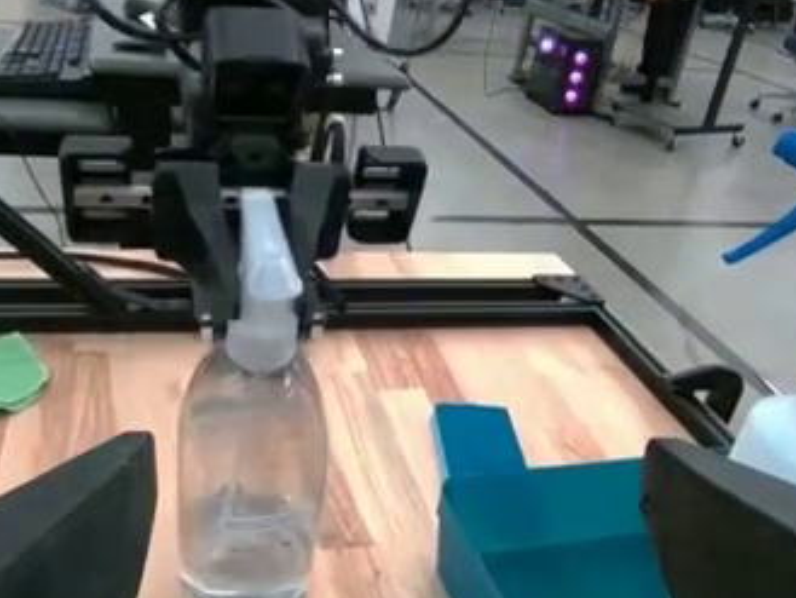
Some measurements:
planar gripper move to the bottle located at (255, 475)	48mm to the left and 149mm down.
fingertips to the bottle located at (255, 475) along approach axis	245mm.
